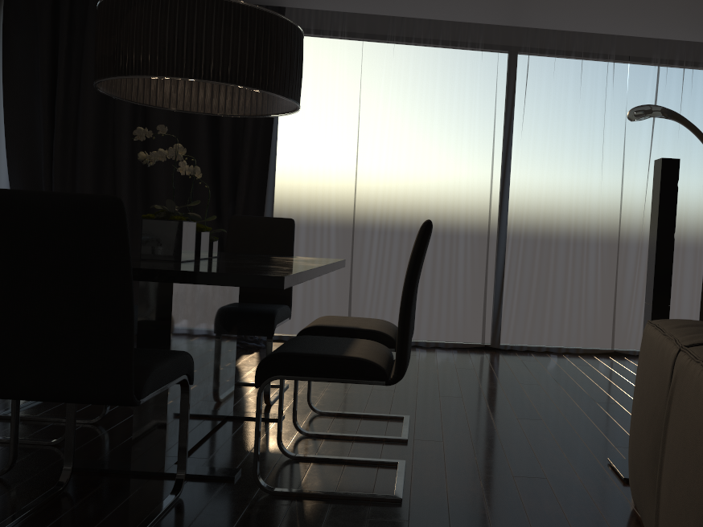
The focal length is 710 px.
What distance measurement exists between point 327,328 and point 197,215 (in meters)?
0.77

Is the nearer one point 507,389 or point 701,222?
point 507,389

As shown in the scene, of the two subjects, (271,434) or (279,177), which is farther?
(279,177)

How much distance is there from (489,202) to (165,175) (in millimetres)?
2518

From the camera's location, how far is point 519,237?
566 centimetres

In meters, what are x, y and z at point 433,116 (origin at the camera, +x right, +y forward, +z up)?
(0.66, 5.68, 1.19)

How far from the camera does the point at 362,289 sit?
18.7 ft

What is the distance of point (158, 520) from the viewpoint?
2.22 meters

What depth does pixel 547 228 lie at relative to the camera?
5.67 m

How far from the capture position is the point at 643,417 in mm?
2057

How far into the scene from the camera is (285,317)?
12.6 feet

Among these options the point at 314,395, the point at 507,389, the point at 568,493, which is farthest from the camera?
the point at 507,389

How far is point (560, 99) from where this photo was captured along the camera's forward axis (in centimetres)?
561

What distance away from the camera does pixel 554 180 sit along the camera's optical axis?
564 centimetres

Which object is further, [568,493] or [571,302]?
[571,302]

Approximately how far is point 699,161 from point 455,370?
2800 millimetres

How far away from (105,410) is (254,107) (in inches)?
58.0

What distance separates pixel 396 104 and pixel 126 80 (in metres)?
3.18

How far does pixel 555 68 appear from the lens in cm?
564

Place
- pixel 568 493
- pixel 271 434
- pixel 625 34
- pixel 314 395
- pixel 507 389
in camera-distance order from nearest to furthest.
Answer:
1. pixel 568 493
2. pixel 271 434
3. pixel 314 395
4. pixel 507 389
5. pixel 625 34

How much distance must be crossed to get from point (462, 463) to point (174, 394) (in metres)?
1.15

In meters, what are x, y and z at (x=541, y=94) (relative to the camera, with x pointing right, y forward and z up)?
(1.55, 5.64, 1.39)

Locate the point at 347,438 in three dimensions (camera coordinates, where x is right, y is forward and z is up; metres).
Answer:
(-0.01, 3.12, -0.76)
